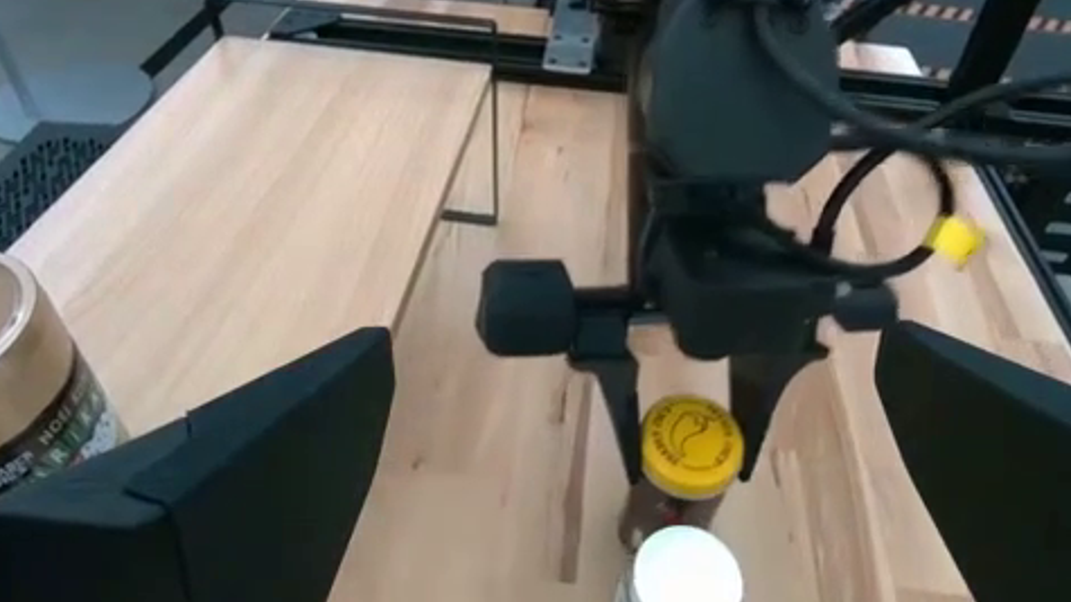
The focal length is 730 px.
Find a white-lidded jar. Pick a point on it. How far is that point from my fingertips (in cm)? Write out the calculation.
Where the fingertips would meet: pixel (643, 363), depth ~ 11.0 cm
White-lidded jar: pixel (684, 589), depth ~ 29.4 cm
Forward = object depth - fingertip depth = 29.4 - 11.0 = 18.4 cm
Right of the fingertips ~ 3.4 cm
Down from the fingertips ~ 12.4 cm
Total distance = sqrt(forward**2 + right**2 + down**2) = sqrt(18.4**2 + 3.4**2 + 12.4**2) = 22.4 cm
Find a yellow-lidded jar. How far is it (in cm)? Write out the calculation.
Location: (693, 443)
Edge pixels: (643, 468), (727, 487)
Size in the image = sqrt((727 - 643)**2 + (487 - 468)**2) = 86 px
Physical size ~ 3.8 cm
Depth = focal length * physical size / size in the image = 730 * 3.8 / 86 = 32.3 cm
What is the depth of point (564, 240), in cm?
60.7
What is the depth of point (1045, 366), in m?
0.539
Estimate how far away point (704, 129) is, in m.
0.231
